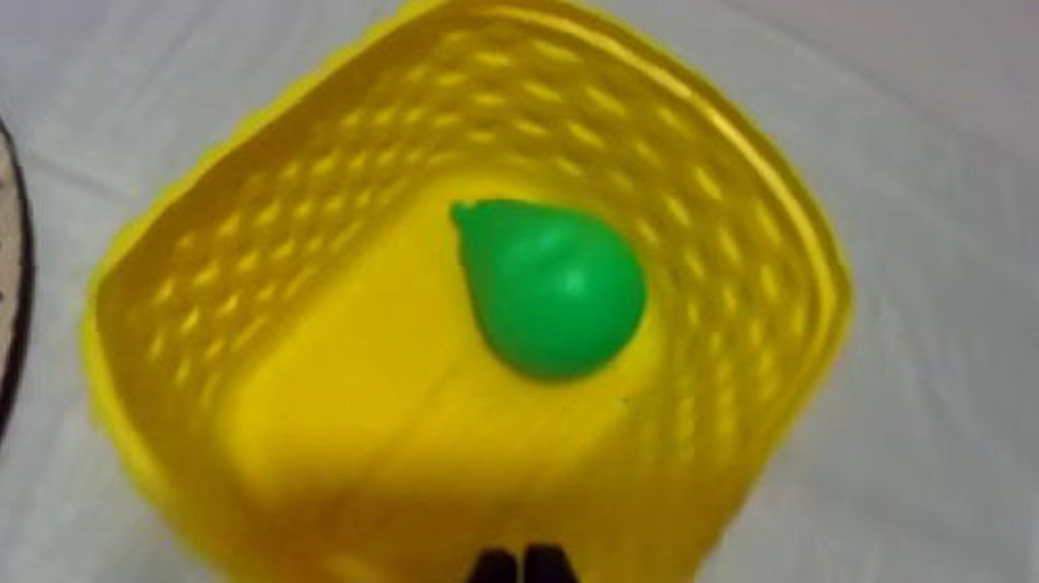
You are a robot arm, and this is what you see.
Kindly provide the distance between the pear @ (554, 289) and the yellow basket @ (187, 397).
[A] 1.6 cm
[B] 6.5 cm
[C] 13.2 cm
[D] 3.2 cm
[C]
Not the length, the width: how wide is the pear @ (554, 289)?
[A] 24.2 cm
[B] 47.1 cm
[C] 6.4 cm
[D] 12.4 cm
[C]
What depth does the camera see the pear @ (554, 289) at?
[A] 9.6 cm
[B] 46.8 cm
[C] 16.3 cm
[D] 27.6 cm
[D]
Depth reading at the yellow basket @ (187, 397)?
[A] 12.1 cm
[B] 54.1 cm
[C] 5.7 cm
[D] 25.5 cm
[D]
